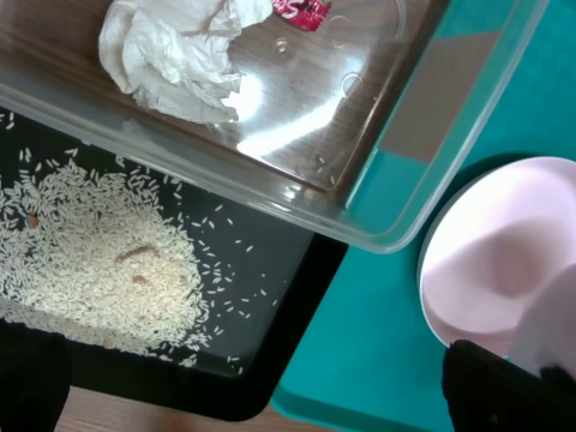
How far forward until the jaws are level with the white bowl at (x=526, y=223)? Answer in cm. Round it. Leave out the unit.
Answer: 24
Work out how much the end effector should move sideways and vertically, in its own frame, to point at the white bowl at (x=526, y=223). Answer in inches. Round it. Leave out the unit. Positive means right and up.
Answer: [9, -3]
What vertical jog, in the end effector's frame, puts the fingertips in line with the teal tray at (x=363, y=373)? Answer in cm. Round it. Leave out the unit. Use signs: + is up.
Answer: -22
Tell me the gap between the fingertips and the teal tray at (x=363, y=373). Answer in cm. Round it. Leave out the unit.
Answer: 31
